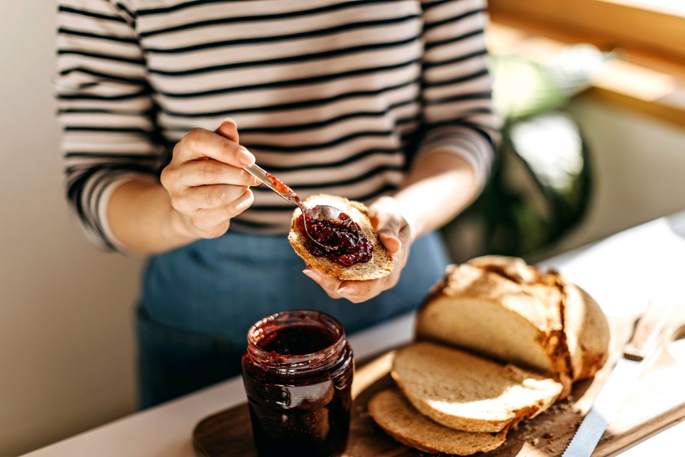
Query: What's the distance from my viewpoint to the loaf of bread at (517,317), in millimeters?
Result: I'd say 748 millimeters.
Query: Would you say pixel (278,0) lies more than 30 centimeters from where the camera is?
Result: Yes.
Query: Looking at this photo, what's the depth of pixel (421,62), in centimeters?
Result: Estimated at 86.5 centimeters.
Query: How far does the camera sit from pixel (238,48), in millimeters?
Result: It's roughly 781 millimeters from the lens.
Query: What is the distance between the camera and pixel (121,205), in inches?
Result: Its depth is about 30.3 inches.
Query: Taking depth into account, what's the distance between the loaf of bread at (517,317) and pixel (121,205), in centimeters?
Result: Looks like 32.3 centimeters.
